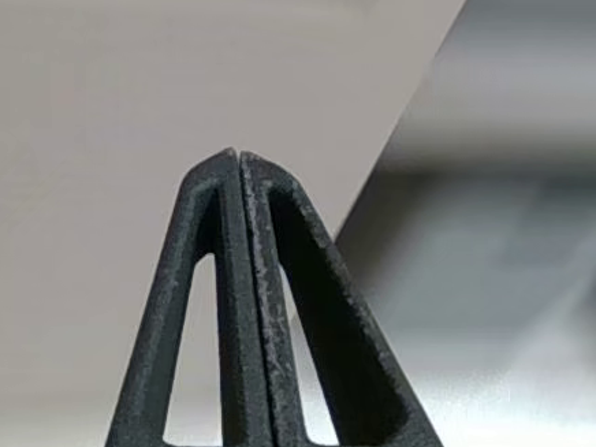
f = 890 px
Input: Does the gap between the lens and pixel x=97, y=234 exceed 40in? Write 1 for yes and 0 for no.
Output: 0
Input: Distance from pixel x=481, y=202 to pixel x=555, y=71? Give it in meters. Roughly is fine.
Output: 0.12m
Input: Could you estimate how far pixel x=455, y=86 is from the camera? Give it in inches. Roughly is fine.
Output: 25in
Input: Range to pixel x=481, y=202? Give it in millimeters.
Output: 734mm
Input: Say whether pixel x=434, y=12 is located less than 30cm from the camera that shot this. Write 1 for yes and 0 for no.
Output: 0
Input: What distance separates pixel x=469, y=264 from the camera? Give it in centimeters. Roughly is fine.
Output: 80cm
